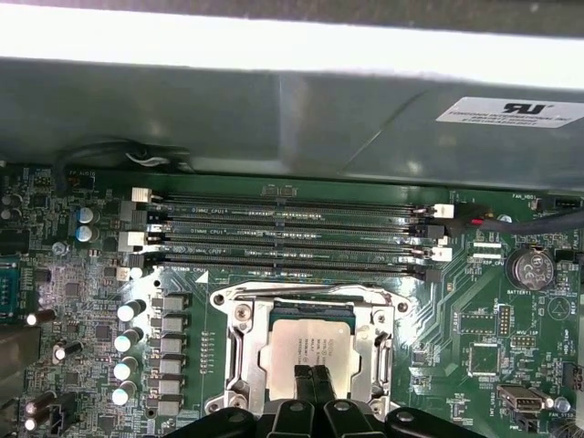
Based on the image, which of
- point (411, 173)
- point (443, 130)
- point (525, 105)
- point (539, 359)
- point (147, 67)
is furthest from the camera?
point (539, 359)

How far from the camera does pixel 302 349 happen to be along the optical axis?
6.92 inches

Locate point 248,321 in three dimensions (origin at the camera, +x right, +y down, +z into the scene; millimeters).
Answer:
(-22, 49, 180)

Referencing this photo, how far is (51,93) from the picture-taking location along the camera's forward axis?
92mm

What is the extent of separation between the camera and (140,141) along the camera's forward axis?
0.147 m

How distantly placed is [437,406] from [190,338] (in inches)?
5.23

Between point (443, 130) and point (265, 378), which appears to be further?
point (265, 378)

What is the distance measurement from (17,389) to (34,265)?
0.061 m

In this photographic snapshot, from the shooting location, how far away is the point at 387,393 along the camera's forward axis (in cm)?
18.0

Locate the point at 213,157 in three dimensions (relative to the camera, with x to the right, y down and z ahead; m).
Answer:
(-0.037, -0.031, 0.169)

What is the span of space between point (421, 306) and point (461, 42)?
16.9cm

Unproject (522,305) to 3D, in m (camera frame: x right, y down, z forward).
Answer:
(0.121, 0.043, 0.188)

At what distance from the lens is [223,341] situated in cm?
18.3

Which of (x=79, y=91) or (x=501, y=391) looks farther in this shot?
(x=501, y=391)

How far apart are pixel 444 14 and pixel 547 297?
203 mm

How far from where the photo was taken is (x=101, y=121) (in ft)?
0.382

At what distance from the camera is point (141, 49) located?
0.036m

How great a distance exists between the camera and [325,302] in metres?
0.180

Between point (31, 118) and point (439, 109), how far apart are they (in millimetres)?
119

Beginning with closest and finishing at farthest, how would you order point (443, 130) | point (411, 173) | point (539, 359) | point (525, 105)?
point (525, 105) < point (443, 130) < point (411, 173) < point (539, 359)

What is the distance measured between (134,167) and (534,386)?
0.774 ft

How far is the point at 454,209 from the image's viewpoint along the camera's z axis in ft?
0.570
